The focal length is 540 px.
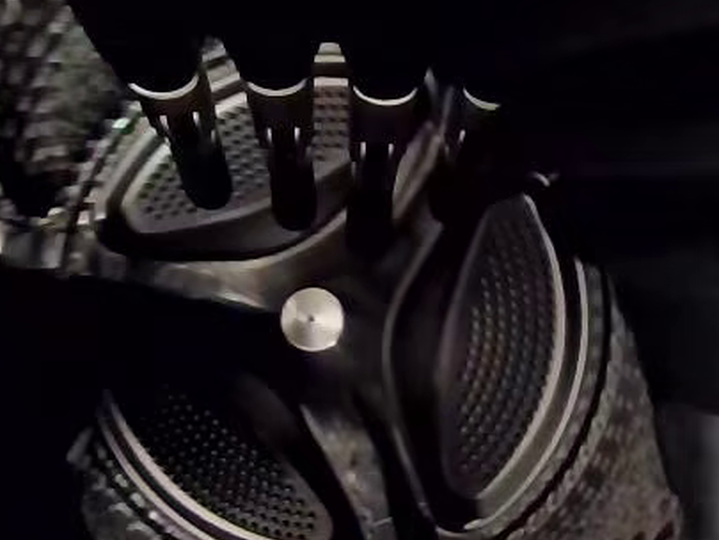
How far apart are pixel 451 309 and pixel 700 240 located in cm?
40.3

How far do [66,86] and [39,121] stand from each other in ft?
0.135

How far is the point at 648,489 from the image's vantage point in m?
0.319

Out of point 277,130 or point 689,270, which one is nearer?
point 689,270

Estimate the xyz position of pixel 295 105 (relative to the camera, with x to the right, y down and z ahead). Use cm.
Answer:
(-1.6, -4.0, 13.5)

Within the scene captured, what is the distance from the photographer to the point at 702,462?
0.335ft

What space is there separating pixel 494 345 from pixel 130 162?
1.329 feet

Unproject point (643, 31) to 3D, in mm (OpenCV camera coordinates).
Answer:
(34, -28, 63)

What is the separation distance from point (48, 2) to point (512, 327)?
0.431 metres

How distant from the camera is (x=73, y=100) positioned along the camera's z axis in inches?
20.48

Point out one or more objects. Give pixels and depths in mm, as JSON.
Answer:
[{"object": "drum", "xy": [506, 349], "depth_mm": 474}]

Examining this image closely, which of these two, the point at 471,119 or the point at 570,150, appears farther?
the point at 471,119

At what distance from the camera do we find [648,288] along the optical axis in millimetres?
87

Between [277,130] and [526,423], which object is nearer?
[277,130]

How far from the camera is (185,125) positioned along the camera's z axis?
0.141 meters

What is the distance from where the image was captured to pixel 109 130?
0.568 metres

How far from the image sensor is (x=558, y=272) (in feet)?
1.559

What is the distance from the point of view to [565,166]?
82mm
